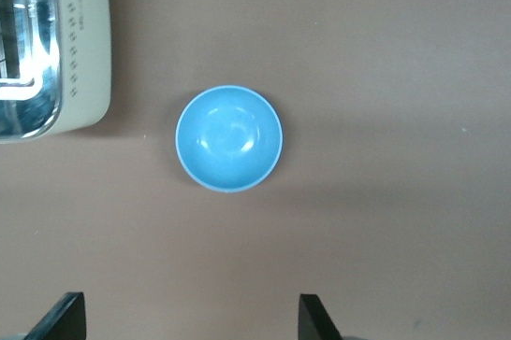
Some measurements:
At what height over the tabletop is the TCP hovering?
Roughly 367 mm
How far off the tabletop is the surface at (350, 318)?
Roughly 0 mm
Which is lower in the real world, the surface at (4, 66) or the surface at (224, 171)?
The surface at (224, 171)
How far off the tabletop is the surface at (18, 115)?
Roughly 173 mm
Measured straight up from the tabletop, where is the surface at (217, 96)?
Roughly 27 mm
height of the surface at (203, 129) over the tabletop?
Roughly 17 mm
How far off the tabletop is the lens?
Roughly 512 mm
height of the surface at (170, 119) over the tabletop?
Roughly 0 mm
